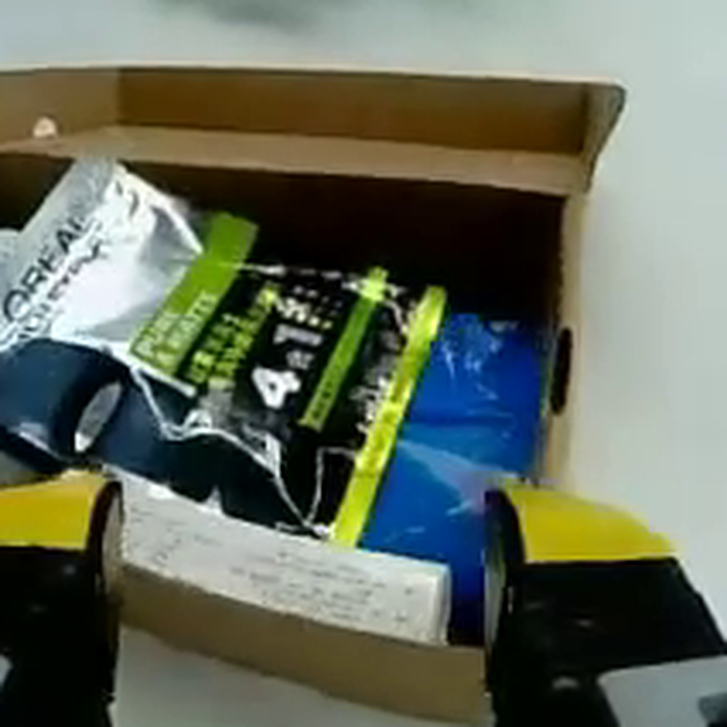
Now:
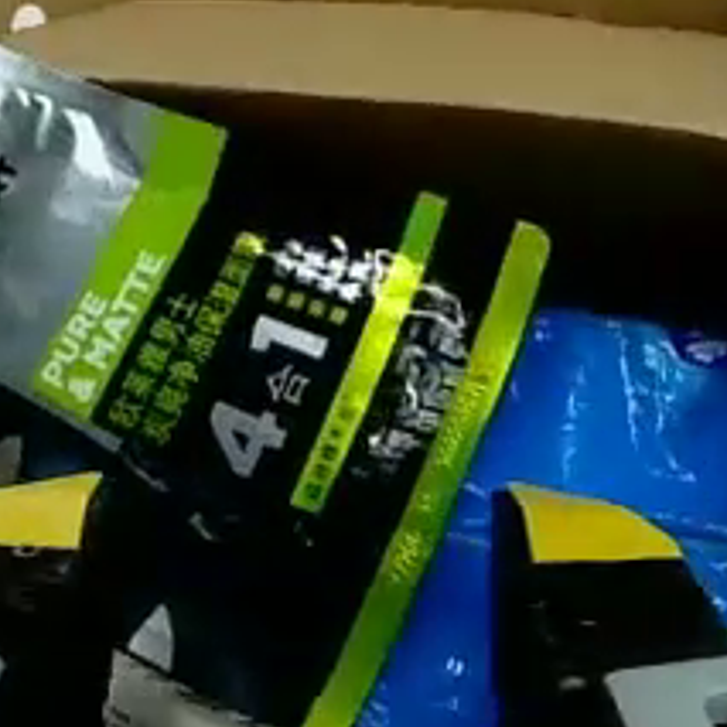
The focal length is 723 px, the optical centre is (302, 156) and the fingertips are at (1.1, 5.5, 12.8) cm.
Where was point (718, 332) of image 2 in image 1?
[510, 312]
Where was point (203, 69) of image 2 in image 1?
[191, 155]
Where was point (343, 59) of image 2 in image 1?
[280, 154]
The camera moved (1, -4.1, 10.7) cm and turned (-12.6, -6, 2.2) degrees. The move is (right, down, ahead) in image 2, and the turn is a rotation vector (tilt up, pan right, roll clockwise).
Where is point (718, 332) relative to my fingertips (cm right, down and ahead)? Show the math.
Match in image 1: (510, 312)
Lens distortion: too large to triangulate
Depth by eye ~ 13.5 cm
Right of the camera ~ 9.0 cm
Down from the camera ~ 3.8 cm
From the fingertips = (right, down, depth) - fingertips = (9.0, 3.8, 13.5) - (1.1, 5.5, 12.8) = (7.9, -1.7, 0.7) cm
Between the fingers? no
